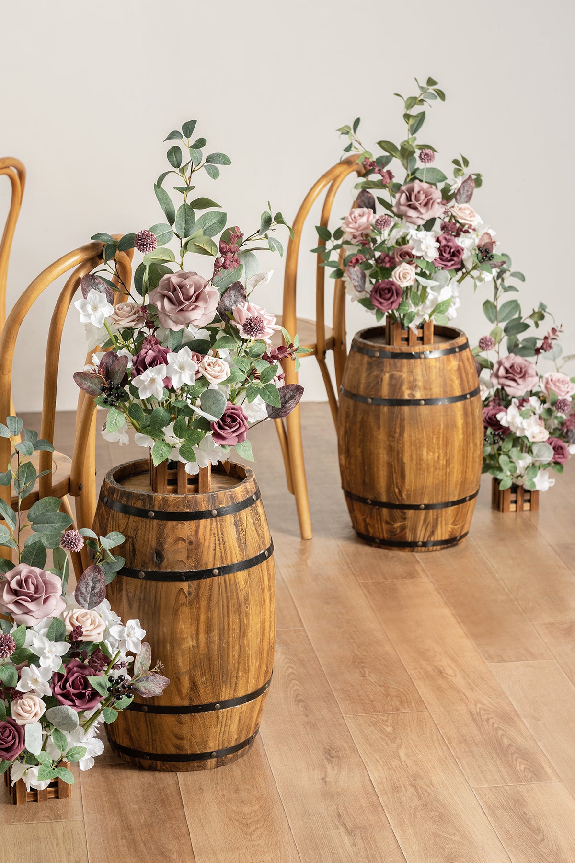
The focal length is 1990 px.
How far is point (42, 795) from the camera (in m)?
3.49
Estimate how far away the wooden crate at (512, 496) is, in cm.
469.5
